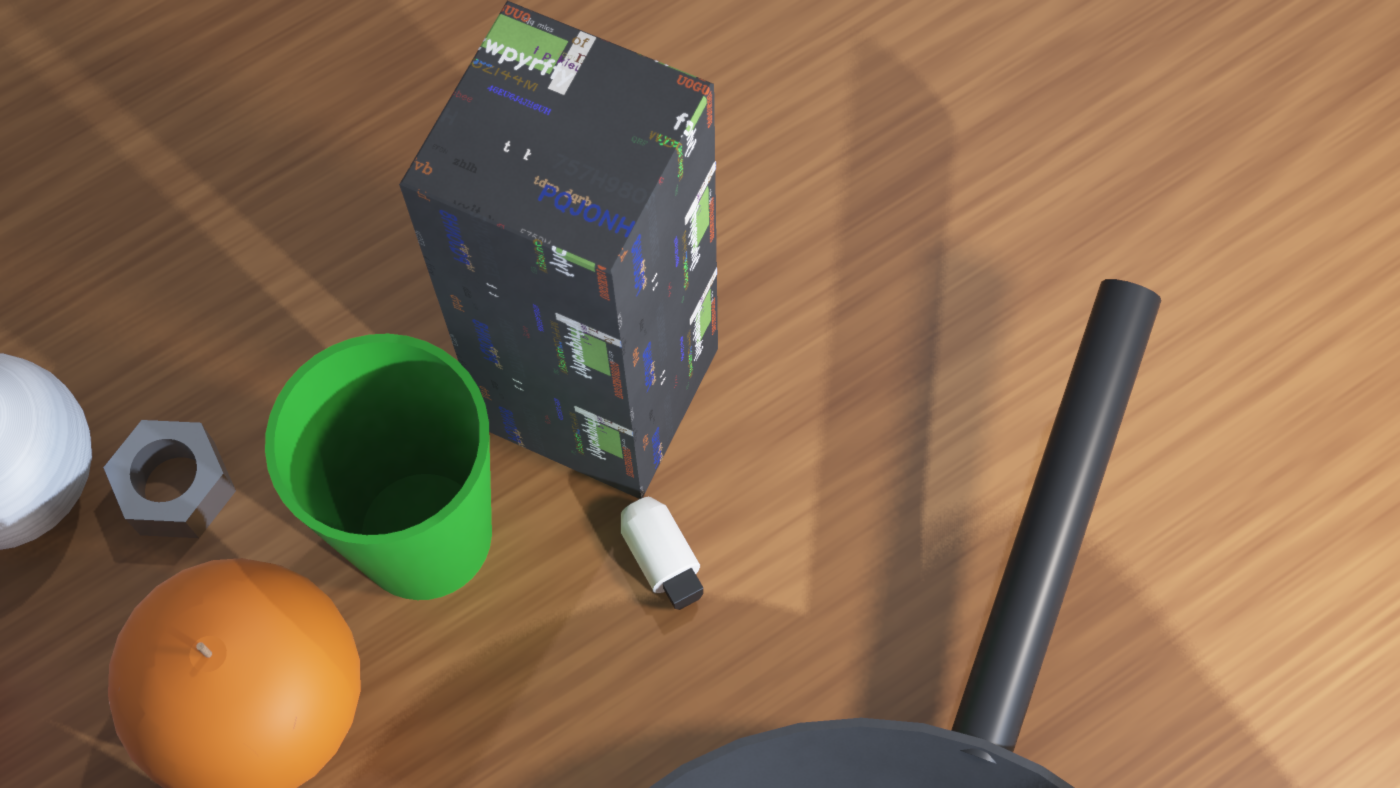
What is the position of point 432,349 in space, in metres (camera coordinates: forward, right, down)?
(0.651, -0.088, -0.015)

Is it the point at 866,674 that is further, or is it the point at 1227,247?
the point at 1227,247

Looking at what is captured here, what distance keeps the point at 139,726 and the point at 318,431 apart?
11.3 centimetres

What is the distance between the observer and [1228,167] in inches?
31.07

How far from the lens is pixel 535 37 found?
0.583m

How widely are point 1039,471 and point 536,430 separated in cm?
18.1

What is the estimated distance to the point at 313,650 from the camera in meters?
0.655

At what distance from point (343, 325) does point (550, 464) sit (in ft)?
0.329

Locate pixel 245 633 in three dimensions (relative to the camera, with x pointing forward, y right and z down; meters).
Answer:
(0.647, -0.148, 0.078)

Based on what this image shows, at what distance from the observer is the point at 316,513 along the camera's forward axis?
669 millimetres

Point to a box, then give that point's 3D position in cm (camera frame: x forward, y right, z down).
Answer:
(574, 242), at (55.8, -3.5, -4.3)

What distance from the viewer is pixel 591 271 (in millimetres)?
560

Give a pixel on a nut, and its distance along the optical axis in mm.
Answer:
(155, 451), 739 mm

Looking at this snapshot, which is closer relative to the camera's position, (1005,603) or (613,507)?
(1005,603)

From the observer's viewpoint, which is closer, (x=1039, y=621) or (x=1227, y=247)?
(x=1039, y=621)

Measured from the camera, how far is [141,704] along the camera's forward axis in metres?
0.645

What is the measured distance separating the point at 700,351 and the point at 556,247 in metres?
0.179

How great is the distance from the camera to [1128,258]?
2.544 ft

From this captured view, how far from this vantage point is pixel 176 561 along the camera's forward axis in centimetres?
73.6
